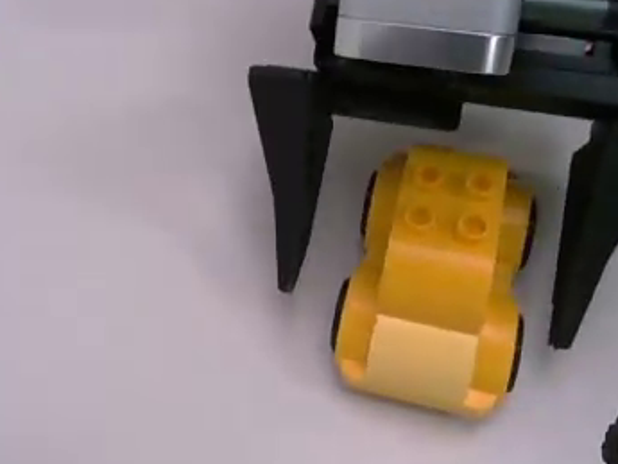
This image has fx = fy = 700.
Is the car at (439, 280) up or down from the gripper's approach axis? Move down.
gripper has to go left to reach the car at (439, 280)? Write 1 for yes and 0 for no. 0
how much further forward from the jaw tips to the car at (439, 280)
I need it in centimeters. It's 10.7 centimeters.
